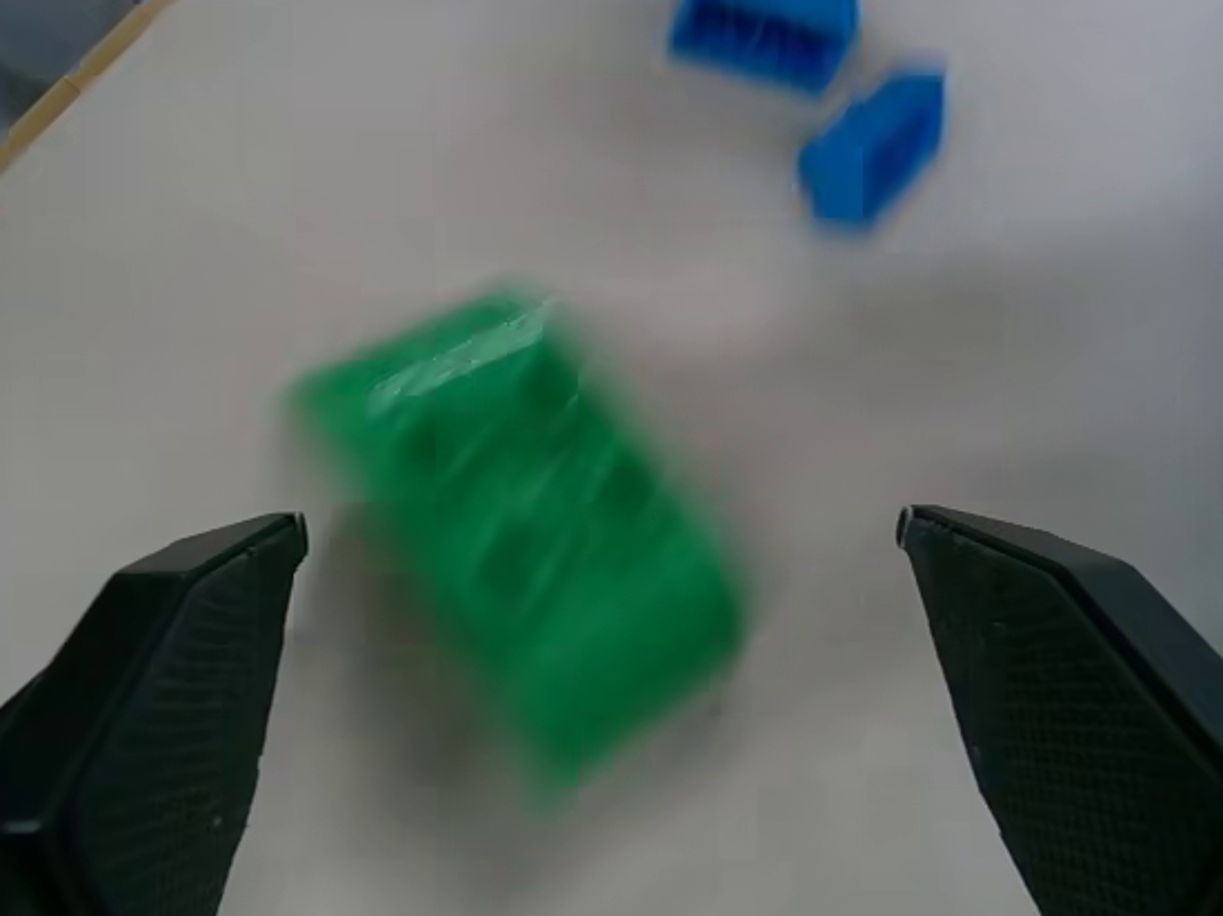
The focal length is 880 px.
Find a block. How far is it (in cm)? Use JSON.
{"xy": [581, 588], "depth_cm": 9.8}
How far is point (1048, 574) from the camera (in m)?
0.07
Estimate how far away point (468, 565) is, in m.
0.10
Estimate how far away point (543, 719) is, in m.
0.10
